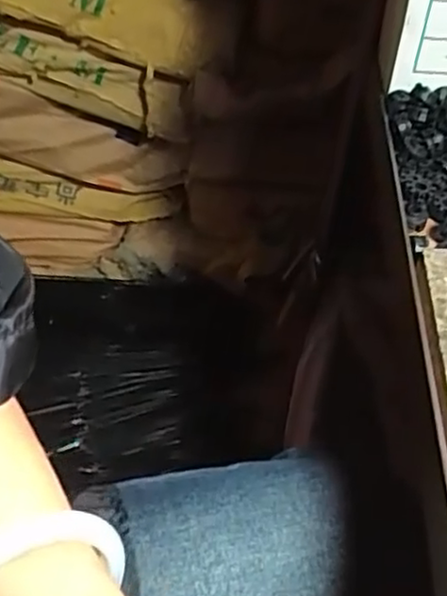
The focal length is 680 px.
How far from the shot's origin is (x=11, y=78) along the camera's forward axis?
3.534 ft

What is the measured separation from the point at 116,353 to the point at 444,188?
866mm

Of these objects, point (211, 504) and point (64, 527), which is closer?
point (64, 527)

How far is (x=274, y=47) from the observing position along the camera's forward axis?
3.170 ft

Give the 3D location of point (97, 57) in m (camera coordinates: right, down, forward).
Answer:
(-0.186, -0.358, 1.025)

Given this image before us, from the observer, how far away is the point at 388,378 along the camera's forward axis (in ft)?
2.477

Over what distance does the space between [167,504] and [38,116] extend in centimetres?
87.6

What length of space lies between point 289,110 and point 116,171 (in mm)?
344

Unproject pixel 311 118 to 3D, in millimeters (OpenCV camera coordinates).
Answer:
(136, -275, 1029)

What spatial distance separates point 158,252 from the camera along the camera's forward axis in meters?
1.292

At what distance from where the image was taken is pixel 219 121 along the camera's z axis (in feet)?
3.275

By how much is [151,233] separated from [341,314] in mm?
604

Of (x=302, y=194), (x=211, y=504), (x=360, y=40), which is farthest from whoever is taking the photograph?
(x=302, y=194)

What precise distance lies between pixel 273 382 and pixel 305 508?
0.810 m

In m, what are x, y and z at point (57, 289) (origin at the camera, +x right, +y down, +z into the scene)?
(-0.330, -0.018, 1.375)

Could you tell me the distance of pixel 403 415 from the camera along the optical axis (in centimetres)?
73.9

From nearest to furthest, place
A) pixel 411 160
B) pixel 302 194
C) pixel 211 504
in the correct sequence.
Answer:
1. pixel 211 504
2. pixel 411 160
3. pixel 302 194

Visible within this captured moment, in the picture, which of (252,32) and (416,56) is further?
(252,32)

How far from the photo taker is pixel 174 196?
124.2 cm

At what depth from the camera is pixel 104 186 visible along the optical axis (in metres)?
1.239

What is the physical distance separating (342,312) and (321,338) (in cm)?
4.3

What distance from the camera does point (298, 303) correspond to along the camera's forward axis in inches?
44.19

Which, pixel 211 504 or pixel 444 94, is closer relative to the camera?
pixel 211 504
